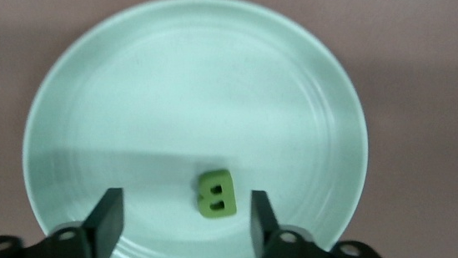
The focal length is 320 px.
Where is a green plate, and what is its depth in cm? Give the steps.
Pixel: (186, 87)
Edge pixels: (24, 141), (366, 141)
Span in the image = 366 − 24 = 342 px
Physical span ≈ 19.3 cm
Depth = focal length × physical span / span in the image = 320 × 19.3 / 342 = 18.1 cm
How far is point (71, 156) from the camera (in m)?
0.192
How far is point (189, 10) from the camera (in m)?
0.170
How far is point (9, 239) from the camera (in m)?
0.109
